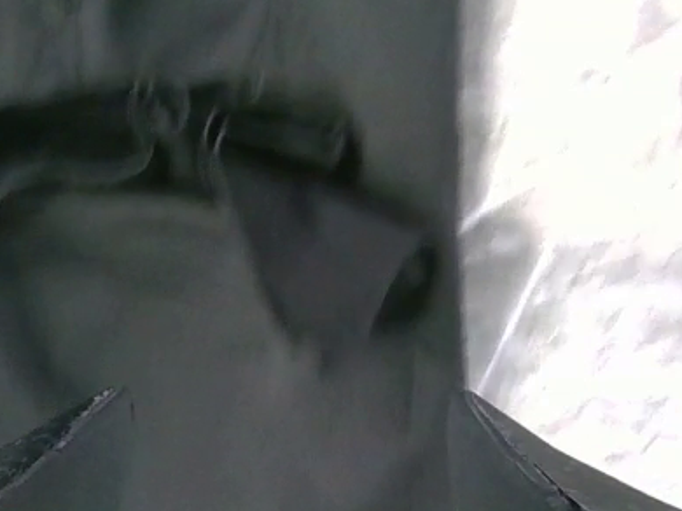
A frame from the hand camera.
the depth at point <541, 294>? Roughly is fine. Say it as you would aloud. twenty-one centimetres
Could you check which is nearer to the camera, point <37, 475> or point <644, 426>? point <37, 475>
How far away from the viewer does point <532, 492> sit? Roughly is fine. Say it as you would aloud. nine centimetres
